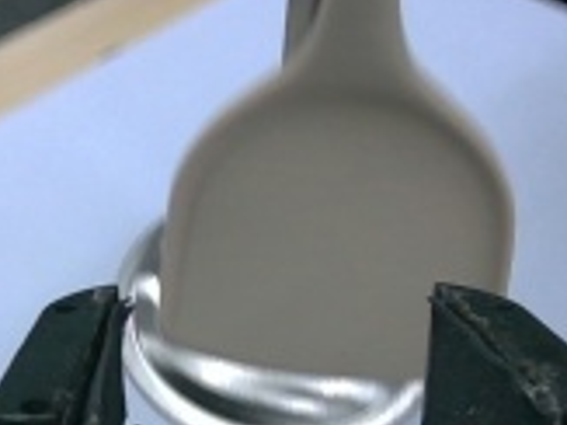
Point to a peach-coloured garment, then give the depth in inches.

not in view

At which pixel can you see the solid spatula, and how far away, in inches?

(339, 228), 8 inches

